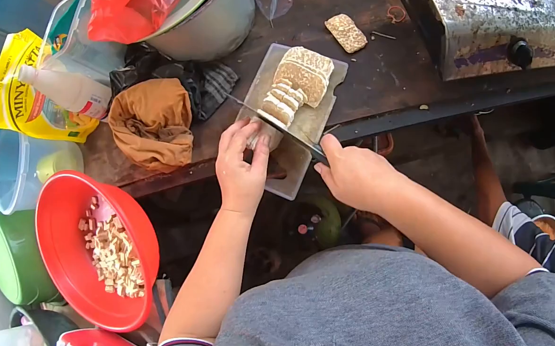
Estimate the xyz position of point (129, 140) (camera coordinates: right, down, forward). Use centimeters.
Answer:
(-25.2, -5.6, 44.6)

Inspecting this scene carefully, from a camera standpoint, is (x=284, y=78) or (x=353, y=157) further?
(x=284, y=78)

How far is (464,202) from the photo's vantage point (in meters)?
1.111

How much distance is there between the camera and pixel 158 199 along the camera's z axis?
1051mm

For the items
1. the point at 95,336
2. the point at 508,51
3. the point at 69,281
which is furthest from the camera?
the point at 69,281

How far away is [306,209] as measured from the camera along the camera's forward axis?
42.24 inches

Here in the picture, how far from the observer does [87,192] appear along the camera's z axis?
535mm

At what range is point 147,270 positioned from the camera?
0.418 metres

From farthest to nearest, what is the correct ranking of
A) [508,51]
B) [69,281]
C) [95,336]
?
[69,281] > [95,336] > [508,51]

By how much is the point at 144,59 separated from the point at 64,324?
67.3 cm

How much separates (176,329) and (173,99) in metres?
0.341

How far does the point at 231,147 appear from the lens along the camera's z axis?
388 millimetres

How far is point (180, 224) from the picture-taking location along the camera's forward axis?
1.147 metres

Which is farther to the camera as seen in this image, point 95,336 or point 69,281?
point 69,281

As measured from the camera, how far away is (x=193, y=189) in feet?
3.861

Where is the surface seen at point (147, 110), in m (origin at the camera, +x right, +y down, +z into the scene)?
(-0.218, -0.106, 0.443)

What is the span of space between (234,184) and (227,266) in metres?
0.110

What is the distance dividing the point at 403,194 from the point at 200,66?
420mm

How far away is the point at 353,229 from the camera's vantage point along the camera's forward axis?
3.954 feet

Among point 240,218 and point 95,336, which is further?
point 95,336

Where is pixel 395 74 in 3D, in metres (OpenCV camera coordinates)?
(0.188, -0.159, 0.419)

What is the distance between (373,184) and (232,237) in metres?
0.192

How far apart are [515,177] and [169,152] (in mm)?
1527
